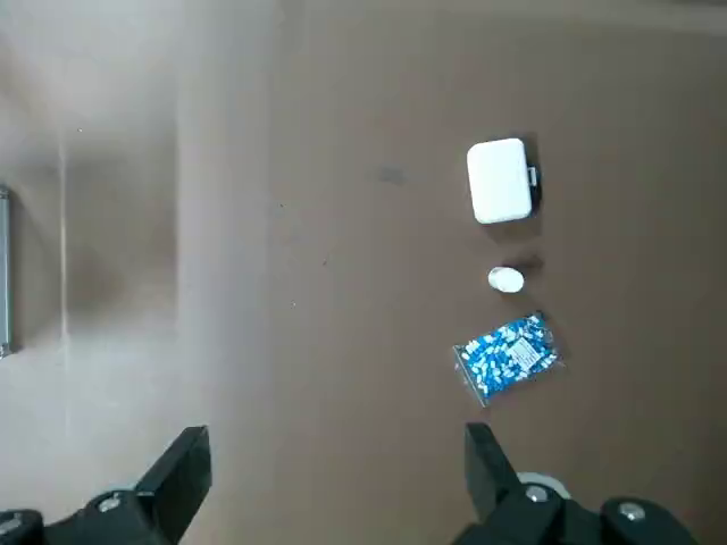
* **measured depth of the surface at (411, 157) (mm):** 617
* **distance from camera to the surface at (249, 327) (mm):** 632
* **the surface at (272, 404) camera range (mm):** 641
